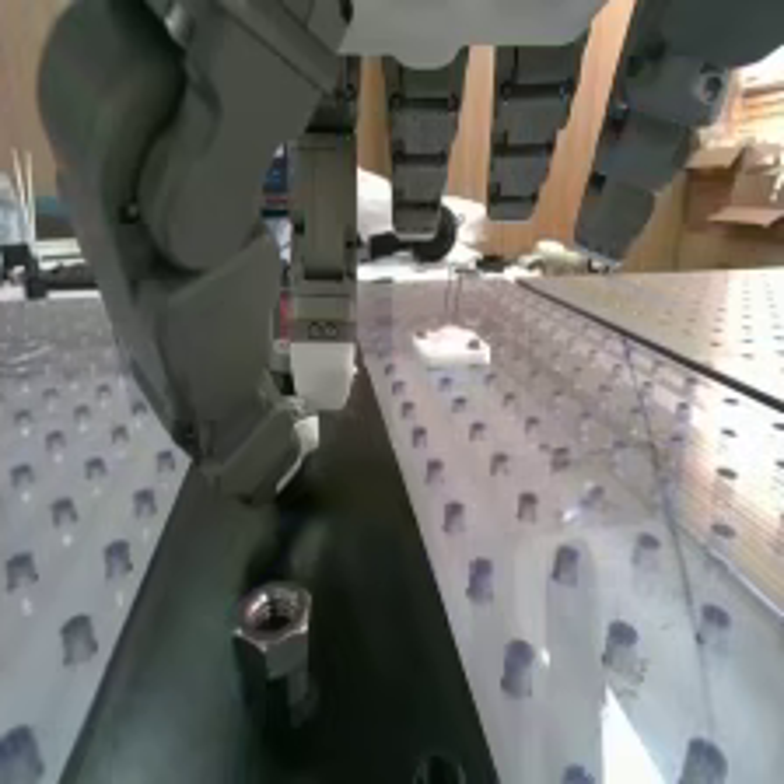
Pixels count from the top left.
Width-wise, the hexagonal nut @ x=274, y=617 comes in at 1.2 centimetres.
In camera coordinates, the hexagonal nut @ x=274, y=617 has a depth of 8.6 centimetres.
